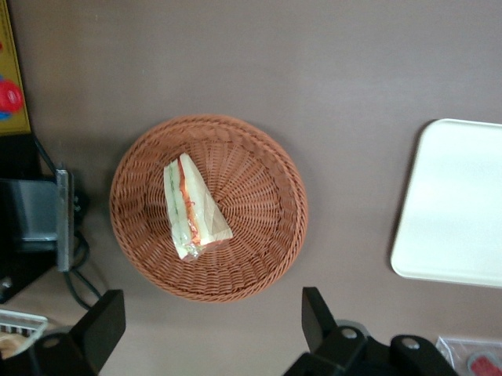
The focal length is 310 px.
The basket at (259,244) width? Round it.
Roughly 29cm.
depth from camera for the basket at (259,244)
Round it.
I'd estimate 49cm.
